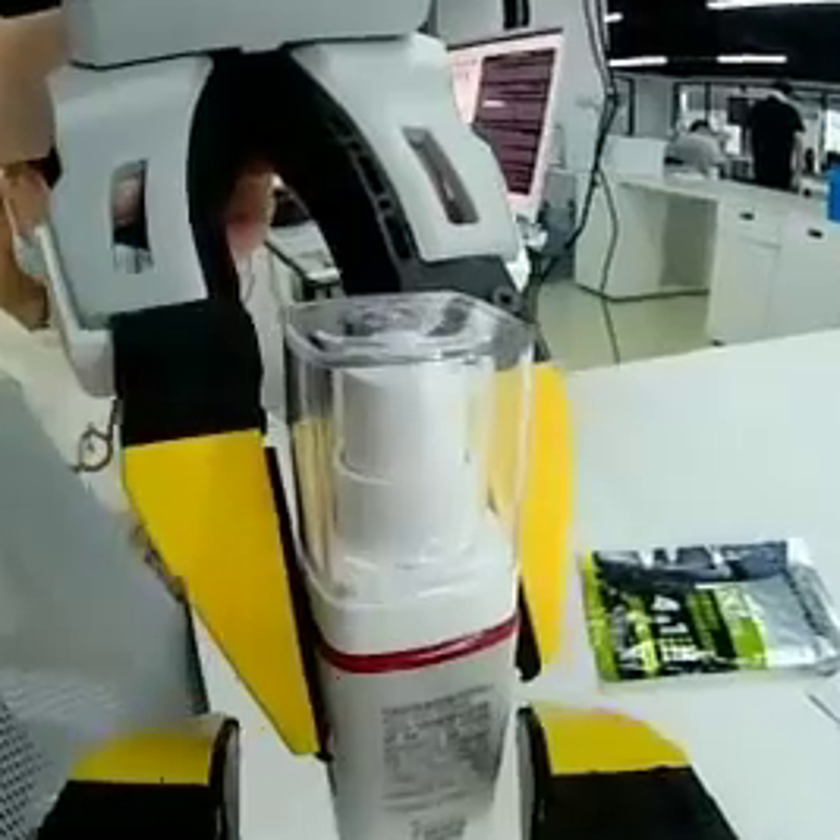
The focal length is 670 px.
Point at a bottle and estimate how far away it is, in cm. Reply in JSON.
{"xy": [407, 379], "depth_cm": 7.3}
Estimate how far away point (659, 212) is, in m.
3.40
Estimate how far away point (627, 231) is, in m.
3.46
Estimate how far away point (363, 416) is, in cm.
7.5
